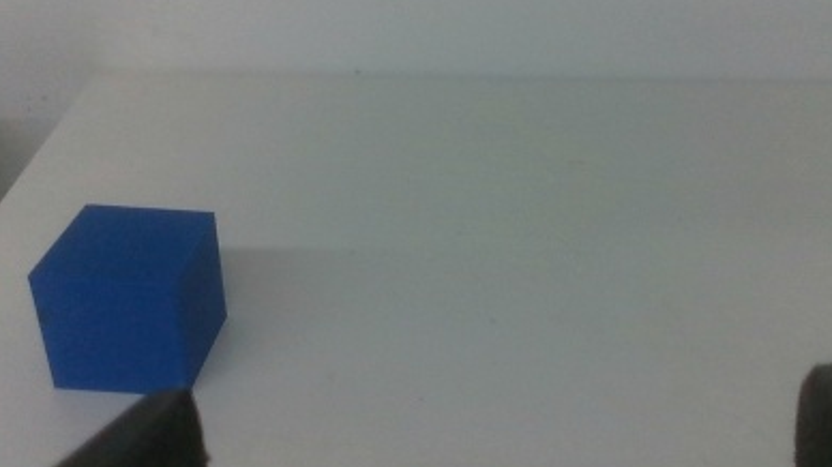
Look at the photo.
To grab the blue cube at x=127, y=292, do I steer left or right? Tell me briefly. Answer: The blue cube at x=127, y=292? left.
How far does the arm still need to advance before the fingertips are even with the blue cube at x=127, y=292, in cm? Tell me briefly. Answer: Approx. 20.8 cm.
